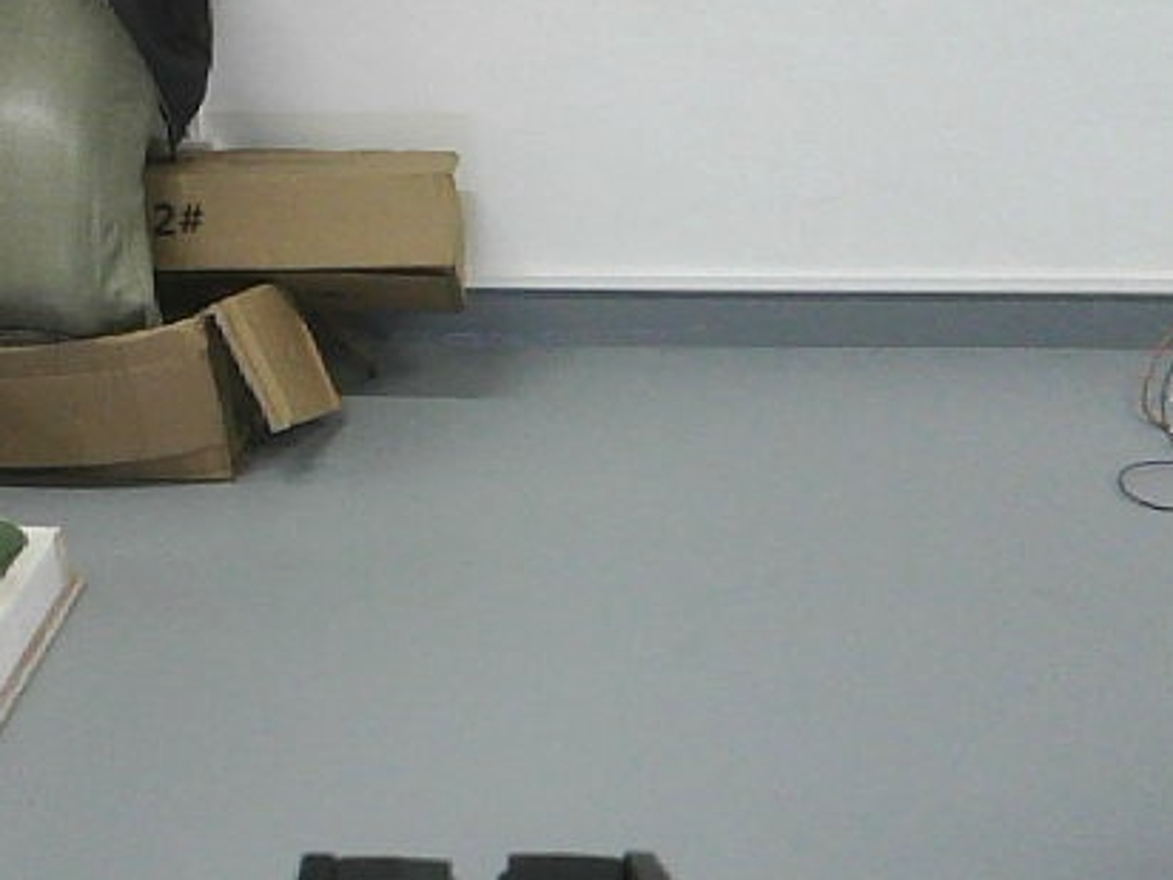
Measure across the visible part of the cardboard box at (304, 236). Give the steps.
Real span ≈ 25.5 cm
Edges: (304, 152), (304, 303)
Apparent span = 303 − 152 = 151 px
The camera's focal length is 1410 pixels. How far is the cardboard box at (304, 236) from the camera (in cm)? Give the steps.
Depth = focal length × real span / apparent span = 1410 × 25.5 / 151 = 238.1 cm
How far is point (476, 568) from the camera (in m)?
1.912
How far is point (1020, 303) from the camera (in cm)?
245.9
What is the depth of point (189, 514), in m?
2.061
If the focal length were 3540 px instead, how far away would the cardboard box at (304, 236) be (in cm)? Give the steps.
Depth = focal length × real span / apparent span = 3540 × 25.5 / 151 = 597.8 cm
